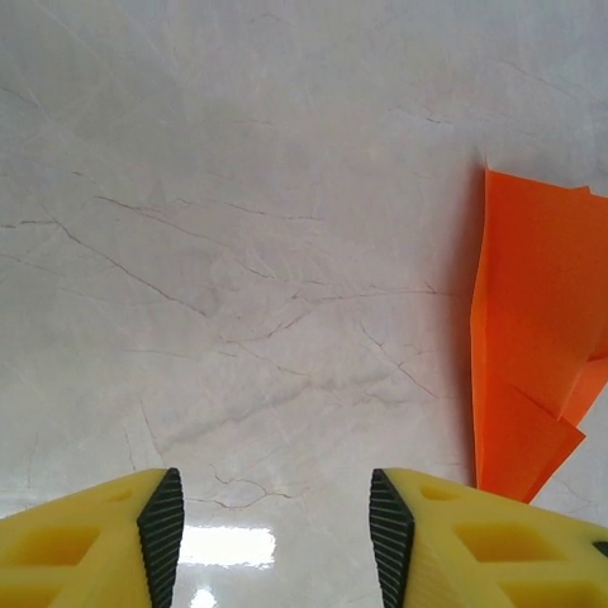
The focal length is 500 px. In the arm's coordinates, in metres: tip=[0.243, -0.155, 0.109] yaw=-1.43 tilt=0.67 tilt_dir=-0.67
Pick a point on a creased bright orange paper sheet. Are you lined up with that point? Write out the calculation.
Creased bright orange paper sheet: pixel (561, 247)
Where the gripper would land if lowered straight down: (140, 404)
Error right in the image ~ 0.183 m
Error up in the image ~ 0.059 m
Image right, in the arm's axes = (cos(yaw), sin(yaw)) = (cos(-1.43), sin(-1.43)) = (0.140, -0.990)
Image up, in the arm's axes = (-sin(yaw), cos(yaw)) = (0.990, 0.140)
Move = error right * image right + error up * image up = 0.183 * (0.140, -0.990) + 0.059 * (0.990, 0.140) = (0.084, -0.173) m
Target = tip + move = (0.243, -0.155) + (0.084, -0.173) = (0.327, -0.328) m
Distance to move = sqrt(0.084**2 + (-0.173)**2) = 0.192 m
Lined up (within 0.02 m)? 0.192 >= 0.02, so no
